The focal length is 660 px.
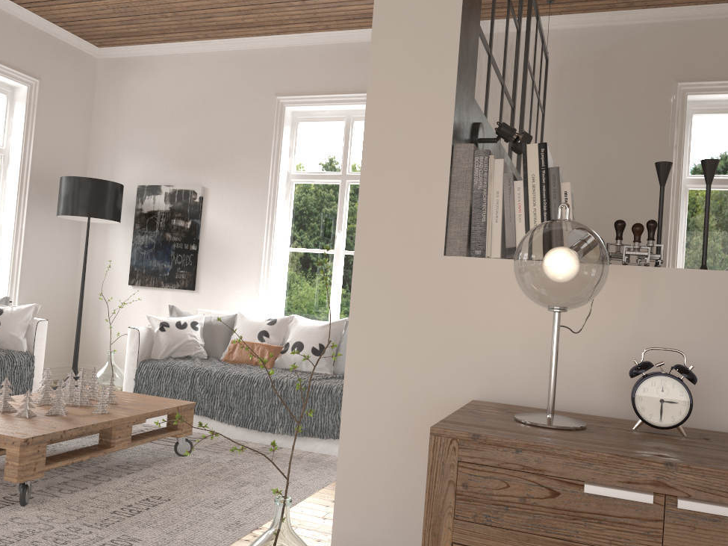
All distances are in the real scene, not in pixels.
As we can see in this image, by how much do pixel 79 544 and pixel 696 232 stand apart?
13.8 feet

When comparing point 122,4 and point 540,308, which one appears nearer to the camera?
point 540,308

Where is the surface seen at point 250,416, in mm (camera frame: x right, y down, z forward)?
(-712, 899, 4150)

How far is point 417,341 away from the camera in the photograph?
1.59m

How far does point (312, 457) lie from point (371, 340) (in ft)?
8.09

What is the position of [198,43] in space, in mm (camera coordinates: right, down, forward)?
(-1450, -2014, 5808)

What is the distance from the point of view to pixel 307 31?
540 centimetres

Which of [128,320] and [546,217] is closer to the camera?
[546,217]

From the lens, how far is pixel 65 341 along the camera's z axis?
610cm

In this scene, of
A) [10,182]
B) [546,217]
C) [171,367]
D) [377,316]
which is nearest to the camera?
[546,217]

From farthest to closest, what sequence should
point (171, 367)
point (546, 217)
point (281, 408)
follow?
point (171, 367)
point (281, 408)
point (546, 217)

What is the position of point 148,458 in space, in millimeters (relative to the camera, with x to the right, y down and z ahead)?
(-1172, 1006, 3592)

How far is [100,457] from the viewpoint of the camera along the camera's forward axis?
3.53 metres

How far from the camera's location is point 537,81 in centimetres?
412

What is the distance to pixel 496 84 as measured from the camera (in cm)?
272

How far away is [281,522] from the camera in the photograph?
6.10 ft

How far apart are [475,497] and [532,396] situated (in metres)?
0.44

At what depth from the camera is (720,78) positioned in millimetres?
4433

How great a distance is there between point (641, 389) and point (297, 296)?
449 centimetres

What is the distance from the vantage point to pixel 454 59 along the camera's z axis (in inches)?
63.2

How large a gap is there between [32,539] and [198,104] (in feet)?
13.9

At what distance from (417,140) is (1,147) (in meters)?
5.09

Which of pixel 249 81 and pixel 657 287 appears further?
pixel 249 81
